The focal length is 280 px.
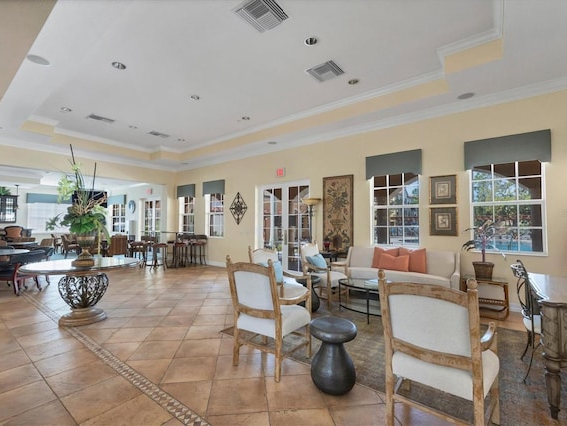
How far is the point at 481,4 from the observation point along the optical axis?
2.93 meters

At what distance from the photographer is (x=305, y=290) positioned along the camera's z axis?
3.22 metres

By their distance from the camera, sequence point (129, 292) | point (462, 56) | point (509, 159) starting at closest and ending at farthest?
point (462, 56), point (509, 159), point (129, 292)

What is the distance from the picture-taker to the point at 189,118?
608cm

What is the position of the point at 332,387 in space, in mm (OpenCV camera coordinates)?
(369, 1309, 2129)

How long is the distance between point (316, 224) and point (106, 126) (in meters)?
5.38

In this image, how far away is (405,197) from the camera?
528 cm

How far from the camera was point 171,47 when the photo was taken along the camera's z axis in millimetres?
3593

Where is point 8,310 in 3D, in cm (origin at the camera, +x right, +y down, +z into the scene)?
(-412, 146, 415)

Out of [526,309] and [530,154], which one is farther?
[530,154]

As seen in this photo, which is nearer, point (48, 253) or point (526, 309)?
point (526, 309)

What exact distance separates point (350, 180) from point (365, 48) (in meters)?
2.59

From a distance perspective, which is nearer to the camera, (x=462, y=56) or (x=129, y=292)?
(x=462, y=56)

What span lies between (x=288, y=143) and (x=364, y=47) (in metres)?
3.27

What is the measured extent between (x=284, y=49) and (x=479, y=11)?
7.06 ft

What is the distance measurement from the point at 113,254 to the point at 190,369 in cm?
768

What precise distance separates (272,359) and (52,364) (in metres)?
2.03

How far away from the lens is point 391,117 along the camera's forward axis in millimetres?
5194

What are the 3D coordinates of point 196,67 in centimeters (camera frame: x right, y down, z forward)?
(-127, -211, 407)

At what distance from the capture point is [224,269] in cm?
789

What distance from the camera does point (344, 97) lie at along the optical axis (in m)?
5.11

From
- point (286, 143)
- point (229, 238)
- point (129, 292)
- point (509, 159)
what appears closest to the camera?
point (509, 159)

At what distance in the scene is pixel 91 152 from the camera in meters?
7.40
